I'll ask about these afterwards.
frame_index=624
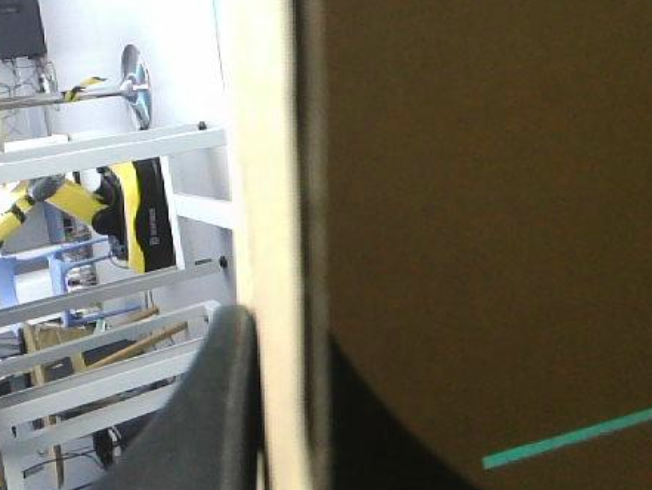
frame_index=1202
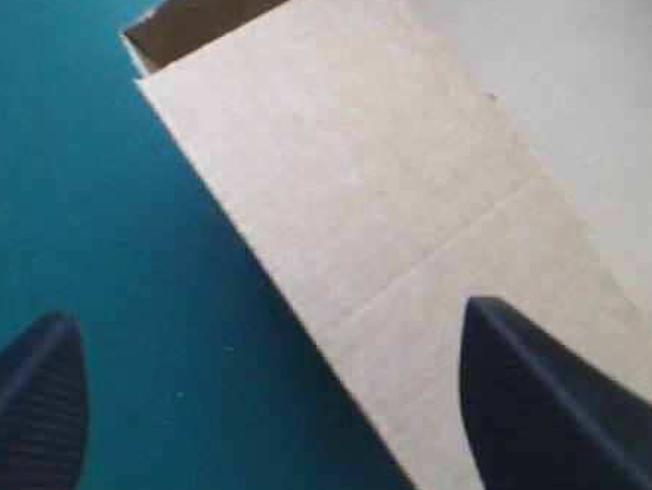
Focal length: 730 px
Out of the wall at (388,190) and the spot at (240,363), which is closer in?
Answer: The wall at (388,190) is nearer.
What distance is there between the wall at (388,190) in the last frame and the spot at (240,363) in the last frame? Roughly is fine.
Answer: My estimate is 5 in.
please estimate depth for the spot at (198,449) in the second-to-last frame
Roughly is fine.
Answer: 3 in or so.
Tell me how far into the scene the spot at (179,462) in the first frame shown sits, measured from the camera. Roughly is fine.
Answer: Its depth is about 3 in.
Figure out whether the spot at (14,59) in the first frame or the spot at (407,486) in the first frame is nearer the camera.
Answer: The spot at (407,486) in the first frame is nearer the lens.
